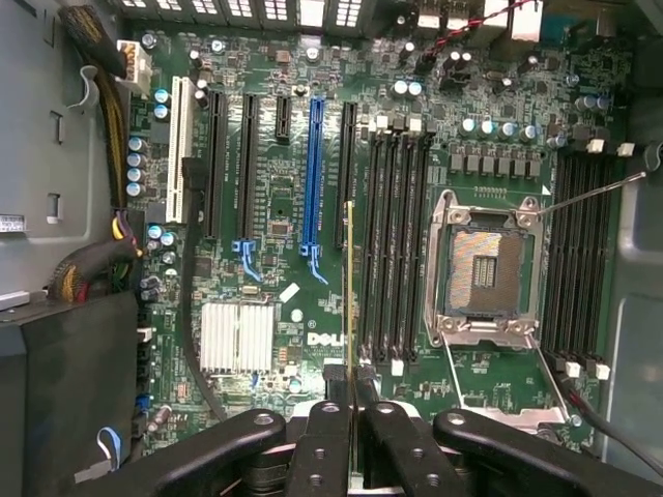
How far does the silver processor socket seen at (485, 271) lie from the point of view of this shot? (Unit: cm) Roughly is fine. Say it as you would aloud.
twenty-seven centimetres
How far does the spot at (112, 29) lie from the point of view of this shot? (Unit: cm) Roughly is fine. Say it as you would aloud.
twenty-four centimetres
How far does the spot at (237, 476) lie from the point of view of this shot? (Unit: cm) Roughly is fine. Say it as you would aloud.
nine centimetres
How far does the spot at (75, 148) lie from the point of view of this shot? (Unit: cm) Roughly is fine. Say it as you would aloud.
twenty-one centimetres
How far does the spot at (343, 69) lie from the point of view of this shot? (Unit: cm) Roughly is fine. Say it as you would aloud.
twenty-six centimetres
How far does the spot at (261, 379) lie from the point of view of this shot? (Unit: cm) Roughly is fine. Say it as you would aloud.
twenty-six centimetres
Range to the spot at (111, 451)? (Unit: cm) Roughly is fine. Say it as you would aloud.
seventeen centimetres
